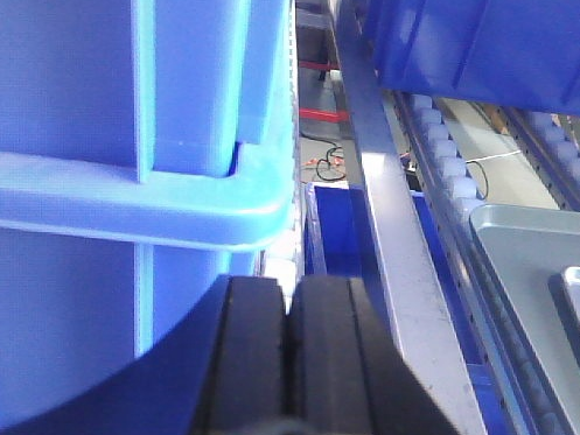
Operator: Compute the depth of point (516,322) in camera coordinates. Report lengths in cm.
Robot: 39cm
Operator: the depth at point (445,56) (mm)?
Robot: 660mm
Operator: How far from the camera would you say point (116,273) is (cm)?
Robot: 21cm
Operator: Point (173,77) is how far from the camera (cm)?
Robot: 18cm
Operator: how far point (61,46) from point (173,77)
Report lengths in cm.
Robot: 3cm
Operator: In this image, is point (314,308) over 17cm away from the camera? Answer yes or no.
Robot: no
